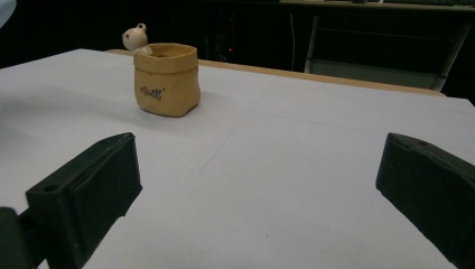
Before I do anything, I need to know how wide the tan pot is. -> 3.0 in
